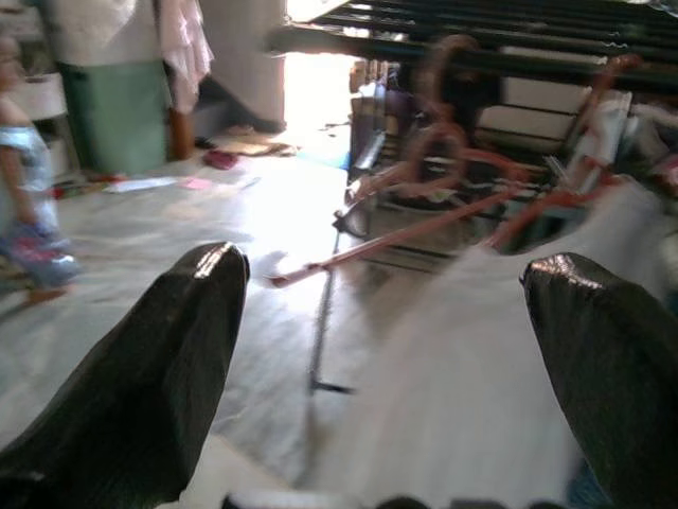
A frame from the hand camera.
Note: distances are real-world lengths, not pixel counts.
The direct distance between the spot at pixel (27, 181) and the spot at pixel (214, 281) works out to 131 cm.
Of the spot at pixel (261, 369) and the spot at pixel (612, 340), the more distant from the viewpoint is the spot at pixel (261, 369).
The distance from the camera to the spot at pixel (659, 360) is 6 cm.
